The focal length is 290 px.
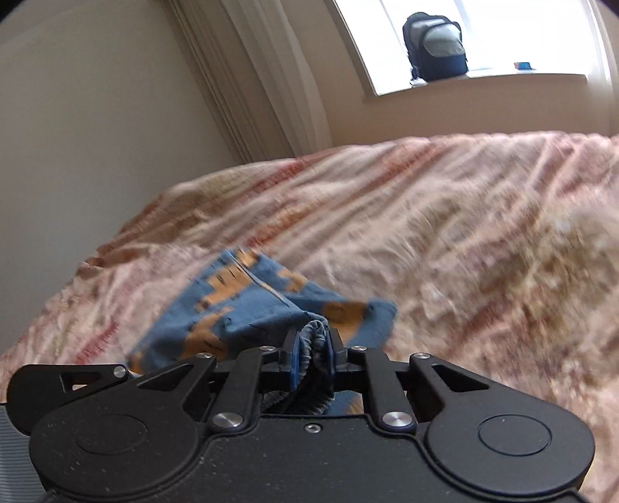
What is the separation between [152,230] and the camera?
0.71 m

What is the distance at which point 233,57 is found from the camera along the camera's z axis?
1687 millimetres

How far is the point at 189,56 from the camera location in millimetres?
1828

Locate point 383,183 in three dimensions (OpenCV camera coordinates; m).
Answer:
(0.089, -0.109, 0.356)

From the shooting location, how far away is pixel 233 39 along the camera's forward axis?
1.57m

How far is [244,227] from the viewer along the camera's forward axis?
1.485ft

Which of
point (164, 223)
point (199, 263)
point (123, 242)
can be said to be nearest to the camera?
point (199, 263)

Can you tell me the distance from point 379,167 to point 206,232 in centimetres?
33.5

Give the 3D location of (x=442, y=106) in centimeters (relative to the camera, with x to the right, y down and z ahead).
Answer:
(67.5, -85.6, 125.6)

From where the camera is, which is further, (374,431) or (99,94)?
(99,94)

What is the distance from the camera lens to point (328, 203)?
380 millimetres

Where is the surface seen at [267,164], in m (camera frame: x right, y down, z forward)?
(-0.108, -0.235, 0.622)

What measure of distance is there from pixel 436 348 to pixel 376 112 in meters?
1.69

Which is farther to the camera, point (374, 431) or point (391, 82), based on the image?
point (391, 82)

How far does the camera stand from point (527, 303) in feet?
0.50

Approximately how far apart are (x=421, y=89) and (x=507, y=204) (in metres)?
1.43

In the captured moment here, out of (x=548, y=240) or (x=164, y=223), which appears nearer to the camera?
(x=548, y=240)

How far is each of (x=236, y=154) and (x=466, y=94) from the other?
1.90 meters

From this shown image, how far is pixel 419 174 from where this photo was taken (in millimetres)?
334

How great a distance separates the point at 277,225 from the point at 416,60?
1564 millimetres

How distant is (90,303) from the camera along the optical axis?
0.55 metres

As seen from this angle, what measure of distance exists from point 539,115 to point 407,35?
0.84 meters

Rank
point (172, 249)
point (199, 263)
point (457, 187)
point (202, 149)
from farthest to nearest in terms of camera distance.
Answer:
point (202, 149)
point (172, 249)
point (199, 263)
point (457, 187)
